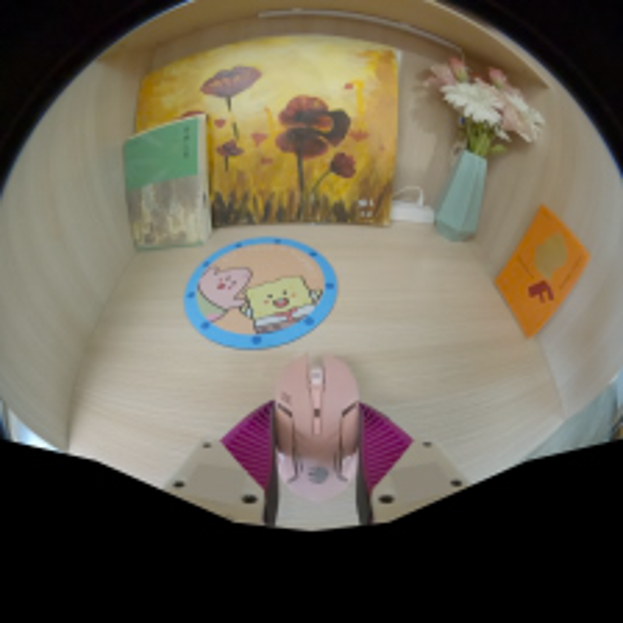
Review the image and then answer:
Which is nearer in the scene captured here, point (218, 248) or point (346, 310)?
point (346, 310)

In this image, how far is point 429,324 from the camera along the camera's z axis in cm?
29.7

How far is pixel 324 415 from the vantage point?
12.9 cm

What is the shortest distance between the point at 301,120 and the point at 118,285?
42.5cm

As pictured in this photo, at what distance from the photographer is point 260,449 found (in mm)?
98

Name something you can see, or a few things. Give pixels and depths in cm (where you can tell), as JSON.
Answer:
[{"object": "flower painting", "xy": [287, 140], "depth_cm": 33.2}, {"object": "blue vase", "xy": [465, 190], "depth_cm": 34.3}, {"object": "pale wooden bench", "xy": [418, 335], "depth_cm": 28.5}, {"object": "orange card", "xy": [543, 268]}, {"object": "green book", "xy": [165, 182], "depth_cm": 31.7}, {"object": "round mat", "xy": [260, 285], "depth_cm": 32.9}]

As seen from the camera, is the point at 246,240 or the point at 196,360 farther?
the point at 246,240

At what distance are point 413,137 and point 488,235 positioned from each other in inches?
10.49

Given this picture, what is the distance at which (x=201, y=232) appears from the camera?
38.3cm

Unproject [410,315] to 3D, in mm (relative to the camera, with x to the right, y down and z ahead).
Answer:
(130, 7, 305)

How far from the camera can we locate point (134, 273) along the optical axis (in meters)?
0.35

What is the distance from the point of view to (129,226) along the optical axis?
353 mm

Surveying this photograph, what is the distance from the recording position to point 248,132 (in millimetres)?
316

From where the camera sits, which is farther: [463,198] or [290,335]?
[463,198]

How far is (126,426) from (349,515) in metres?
0.25

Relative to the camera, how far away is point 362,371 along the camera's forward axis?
0.25 meters

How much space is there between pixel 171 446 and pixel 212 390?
0.260 feet

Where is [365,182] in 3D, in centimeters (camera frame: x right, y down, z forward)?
(9.5, -22.7, 38.1)
